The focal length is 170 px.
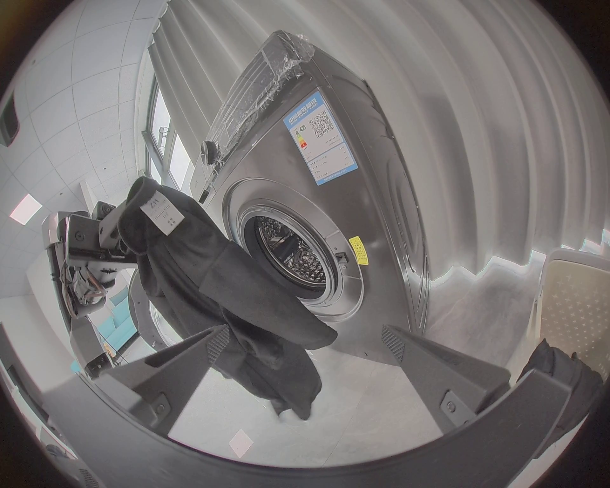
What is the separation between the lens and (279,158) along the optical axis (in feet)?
0.799

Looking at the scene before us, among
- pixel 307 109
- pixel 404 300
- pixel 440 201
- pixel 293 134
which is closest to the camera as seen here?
pixel 307 109

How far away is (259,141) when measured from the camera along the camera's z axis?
241 millimetres

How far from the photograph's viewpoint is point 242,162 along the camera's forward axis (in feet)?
0.961

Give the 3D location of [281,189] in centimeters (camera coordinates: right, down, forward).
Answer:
(-4.3, -9.7, 28.6)

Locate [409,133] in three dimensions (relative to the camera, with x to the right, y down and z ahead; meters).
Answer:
(0.332, -0.355, 0.414)

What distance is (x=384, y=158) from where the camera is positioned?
256 mm

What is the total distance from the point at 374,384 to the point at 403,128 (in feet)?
2.722

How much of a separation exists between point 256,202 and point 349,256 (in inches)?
9.15

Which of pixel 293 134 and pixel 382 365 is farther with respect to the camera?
pixel 382 365

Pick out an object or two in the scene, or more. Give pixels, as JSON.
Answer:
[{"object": "dark garment", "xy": [222, 285]}, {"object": "basket", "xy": [574, 312]}]

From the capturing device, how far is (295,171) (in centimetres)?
24.2

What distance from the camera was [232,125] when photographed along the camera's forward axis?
0.243m

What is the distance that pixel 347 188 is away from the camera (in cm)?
21.3

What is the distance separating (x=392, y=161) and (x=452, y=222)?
46.1 cm

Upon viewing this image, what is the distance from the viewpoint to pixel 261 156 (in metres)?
0.261

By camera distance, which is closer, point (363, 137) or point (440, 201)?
point (363, 137)

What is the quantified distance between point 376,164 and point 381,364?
0.611 m
